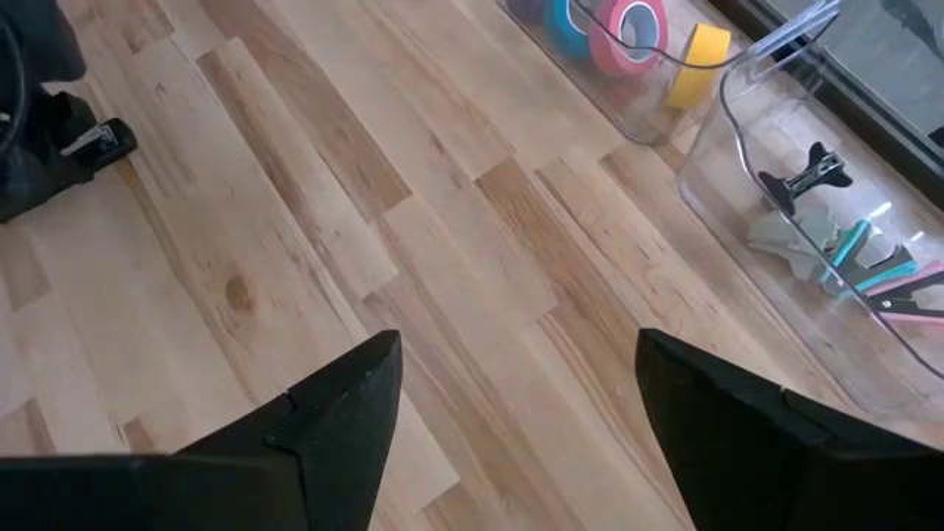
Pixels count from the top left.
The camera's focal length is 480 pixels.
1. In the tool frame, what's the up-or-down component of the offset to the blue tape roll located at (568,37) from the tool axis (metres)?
up by 0.093m
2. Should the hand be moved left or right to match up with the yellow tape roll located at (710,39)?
right
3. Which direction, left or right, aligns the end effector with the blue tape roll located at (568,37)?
right
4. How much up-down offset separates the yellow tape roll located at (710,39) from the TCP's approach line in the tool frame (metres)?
up by 0.088m
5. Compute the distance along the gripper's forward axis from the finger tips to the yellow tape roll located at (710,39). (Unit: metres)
0.282m
